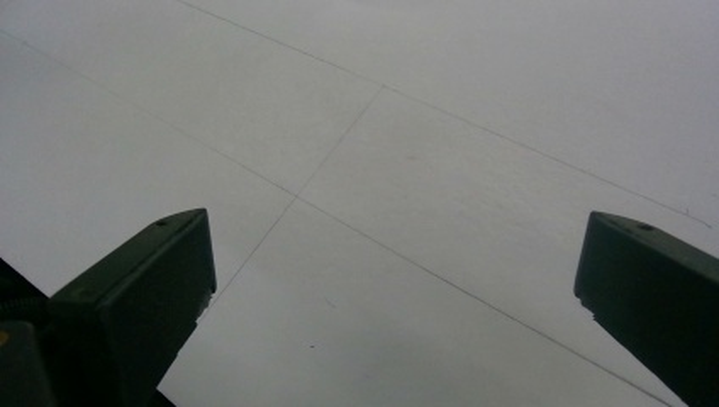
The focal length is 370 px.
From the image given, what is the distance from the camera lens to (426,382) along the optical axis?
160 mm

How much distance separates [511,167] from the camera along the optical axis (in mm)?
205

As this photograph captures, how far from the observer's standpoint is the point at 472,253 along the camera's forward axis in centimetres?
18.4

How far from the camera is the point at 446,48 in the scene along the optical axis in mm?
248

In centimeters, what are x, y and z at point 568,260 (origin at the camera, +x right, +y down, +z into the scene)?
(10.3, 2.8, 18.0)

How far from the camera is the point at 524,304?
0.565 feet

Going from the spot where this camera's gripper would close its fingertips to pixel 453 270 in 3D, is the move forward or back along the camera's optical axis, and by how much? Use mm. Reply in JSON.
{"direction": "forward", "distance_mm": 68}

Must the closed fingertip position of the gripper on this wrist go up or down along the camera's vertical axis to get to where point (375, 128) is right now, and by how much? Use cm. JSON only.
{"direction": "up", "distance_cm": 5.1}

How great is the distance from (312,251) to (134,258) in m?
0.124

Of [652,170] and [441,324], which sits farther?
[652,170]

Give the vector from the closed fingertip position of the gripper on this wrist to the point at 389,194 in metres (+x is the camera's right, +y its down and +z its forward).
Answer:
(0.008, -0.011, 0.088)

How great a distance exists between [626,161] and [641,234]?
0.156 m

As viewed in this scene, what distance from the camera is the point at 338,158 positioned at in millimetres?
212

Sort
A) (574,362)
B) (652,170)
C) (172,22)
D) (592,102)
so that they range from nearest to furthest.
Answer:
1. (574,362)
2. (652,170)
3. (592,102)
4. (172,22)

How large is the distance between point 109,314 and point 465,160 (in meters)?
0.186

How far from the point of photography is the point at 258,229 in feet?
0.638

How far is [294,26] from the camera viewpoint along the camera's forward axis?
0.264m

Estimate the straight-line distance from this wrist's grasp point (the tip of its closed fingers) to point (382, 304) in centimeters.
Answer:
7.5

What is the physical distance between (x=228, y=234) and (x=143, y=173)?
68 millimetres

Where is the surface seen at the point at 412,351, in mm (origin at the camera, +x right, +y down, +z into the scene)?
(24, 67, 165)

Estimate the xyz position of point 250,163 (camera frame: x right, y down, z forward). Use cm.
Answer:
(-6.3, -2.3, 21.3)

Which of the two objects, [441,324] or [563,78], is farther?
[563,78]

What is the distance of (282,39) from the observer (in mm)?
258

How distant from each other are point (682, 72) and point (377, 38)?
195mm

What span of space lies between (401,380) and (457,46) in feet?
0.685

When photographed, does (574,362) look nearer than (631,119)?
Yes

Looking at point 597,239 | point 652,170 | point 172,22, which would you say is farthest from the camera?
point 172,22
